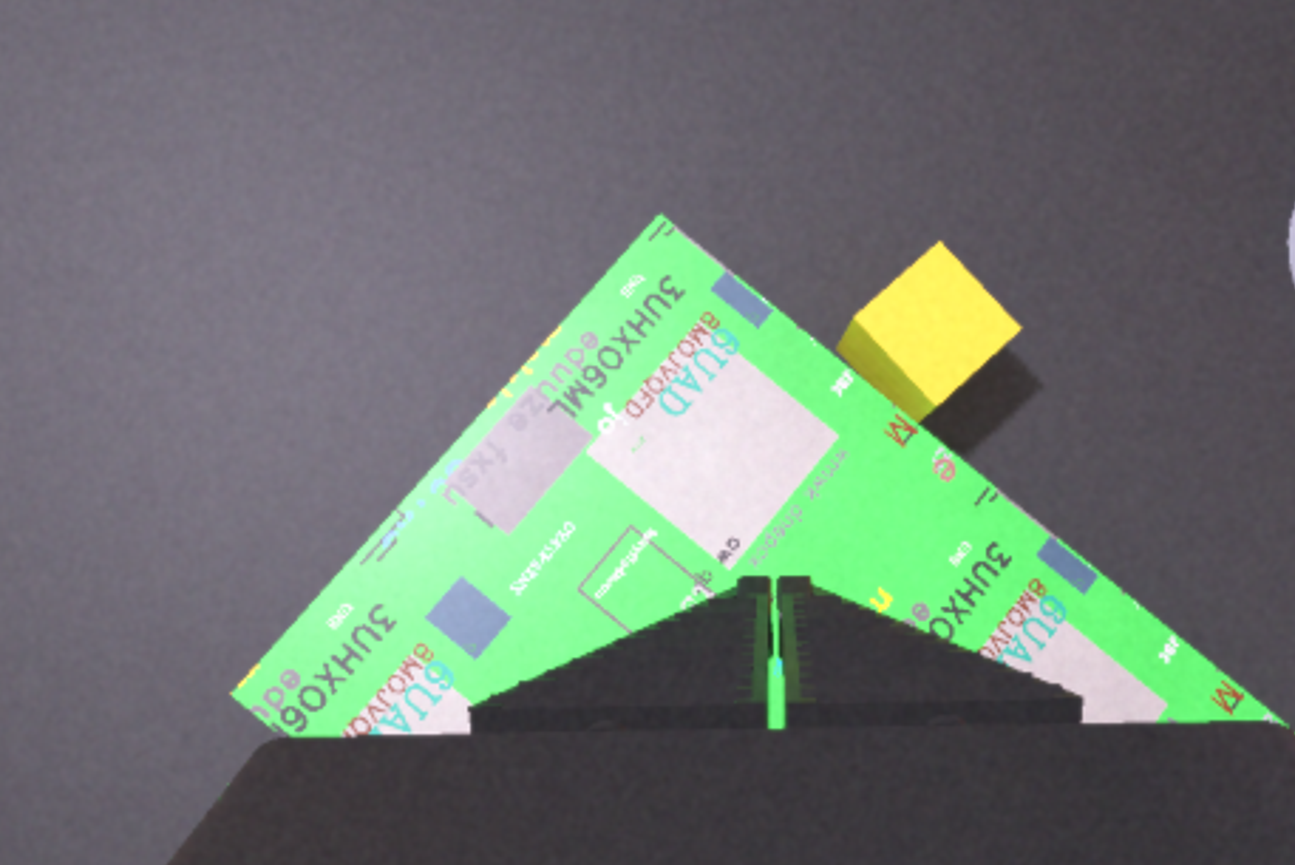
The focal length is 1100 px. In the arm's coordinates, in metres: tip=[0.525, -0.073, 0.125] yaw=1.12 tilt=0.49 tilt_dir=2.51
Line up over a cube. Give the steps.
Cube: pixel (925, 333)
Where the gripper would land: (741, 610)
Offset right in the image ≈ 0.041 m
Offset up in the image ≈ 0.061 m
Image right, in the arm's axes = (cos(yaw), sin(yaw)) = (cos(1.12), sin(1.12)) = (0.436, 0.900)
Image up, in the arm's axes = (-sin(yaw), cos(yaw)) = (-0.900, 0.436)
Move = offset right * image right + offset up * image up = 0.041 * (0.436, 0.900) + 0.061 * (-0.900, 0.436) = (-0.037, 0.063) m
New position = tip + move = (0.525, -0.073) + (-0.037, 0.063) = (0.488, -0.010) m
Length of the move = sqrt((-0.037)^2 + 0.063^2) = 0.073 m
Already lined up (within 0.02 m)? 0.073 >= 0.02, so no
